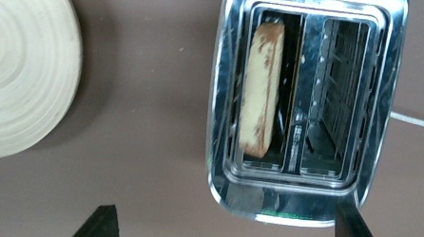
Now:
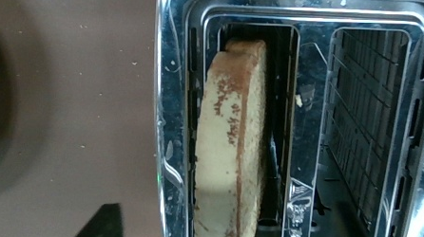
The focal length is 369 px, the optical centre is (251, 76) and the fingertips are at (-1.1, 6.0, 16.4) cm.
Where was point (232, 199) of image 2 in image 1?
[264, 98]
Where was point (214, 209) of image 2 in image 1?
[253, 102]
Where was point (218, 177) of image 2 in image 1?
[257, 85]
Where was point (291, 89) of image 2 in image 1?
[298, 56]
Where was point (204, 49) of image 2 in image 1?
[250, 24]
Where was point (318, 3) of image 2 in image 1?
[317, 2]
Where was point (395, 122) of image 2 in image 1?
[359, 78]
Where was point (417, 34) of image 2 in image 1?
[374, 25]
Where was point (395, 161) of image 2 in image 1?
[359, 104]
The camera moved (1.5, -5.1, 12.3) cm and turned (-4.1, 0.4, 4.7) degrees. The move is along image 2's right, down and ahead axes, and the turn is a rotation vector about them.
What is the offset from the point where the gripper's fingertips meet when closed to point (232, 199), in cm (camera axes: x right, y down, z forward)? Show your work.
In image 1: (264, 98)
Lens distortion: small
With the camera's turn undone = (264, 98) rotated by (4.1, -0.4, -4.7) degrees = (262, 71)
Disparity in y = 71 − 199 = -128 px
Pixels from centre = 71 − 76 = -5 px
Depth = (focal length × move down − pixels from centre × move ahead) ÷ disparity = (369 × (-5.1) − (-5) × 12.3) ÷ (-128) = (-1881.9 − (-61.5)) ÷ (-128) = -1820.4 ÷ (-128) = 14.2 cm
Right of the camera = (x − centre x) × depth ÷ focal length = (232 − 251) × 14.2 ÷ 369 = -0.7 cm
Down from the camera = (y − centre y) × depth ÷ focal length = (199 − 76) × 14.2 ÷ 369 = 4.7 cm
From the fingertips = (right, down, depth) − fingertips = (-0.7, 4.7, 14.2) − (-1.1, 6.0, 16.4) = (0.4, -1.3, -2.2) cm
Is that point where the fingertips would close? maybe
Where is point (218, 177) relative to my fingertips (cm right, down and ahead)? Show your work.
In image 1: (257, 85)
Lens distortion: small
With the camera's turn undone = (257, 85) rotated by (4.1, -0.4, -4.7) degrees = (254, 58)
Disparity in y = 58 − 177 = -119 px
Pixels from centre = 58 − 76 = -18 px
Depth = (focal length × move down − pixels from centre × move ahead) ÷ disparity = (369 × (-5.1) − (-18) × 12.3) ÷ (-119) = (-1881.9 − (-221.4)) ÷ (-119) = -1660.5 ÷ (-119) = 14.0 cm
Right of the camera = (x − centre x) × depth ÷ focal length = (218 − 251) × 14.0 ÷ 369 = -1.3 cm
Down from the camera = (y − centre y) × depth ÷ focal length = (177 − 76) × 14.0 ÷ 369 = 3.8 cm
From the fingertips = (right, down, depth) − fingertips = (-1.3, 3.8, 14.0) − (-1.1, 6.0, 16.4) = (-0.2, -2.2, -2.4) cm
Is that point where the fingertips would close? no
